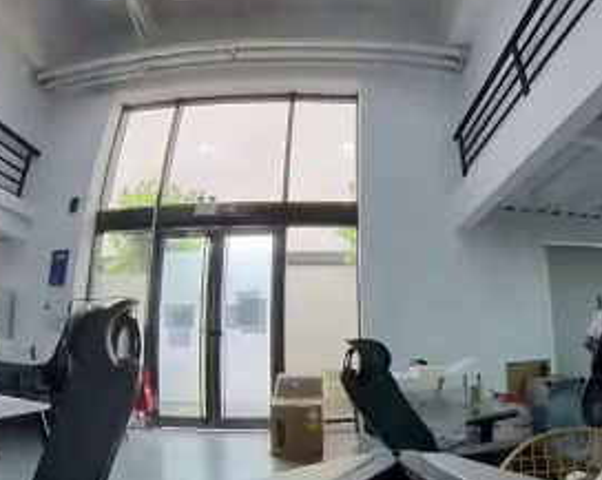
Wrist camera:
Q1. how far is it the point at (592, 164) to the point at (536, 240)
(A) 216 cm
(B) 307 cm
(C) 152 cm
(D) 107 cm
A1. C

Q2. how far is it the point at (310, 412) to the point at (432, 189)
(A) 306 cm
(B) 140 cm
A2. A

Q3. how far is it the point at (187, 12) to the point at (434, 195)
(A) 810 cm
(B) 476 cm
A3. B

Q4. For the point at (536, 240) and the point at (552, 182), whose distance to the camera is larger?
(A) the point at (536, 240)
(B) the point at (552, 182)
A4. A

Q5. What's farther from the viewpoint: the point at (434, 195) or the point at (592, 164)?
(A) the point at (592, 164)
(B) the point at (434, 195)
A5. B

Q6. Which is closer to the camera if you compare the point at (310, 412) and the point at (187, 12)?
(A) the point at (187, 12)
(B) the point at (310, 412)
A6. B

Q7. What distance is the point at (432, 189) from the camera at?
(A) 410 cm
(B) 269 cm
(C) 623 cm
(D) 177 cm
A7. A

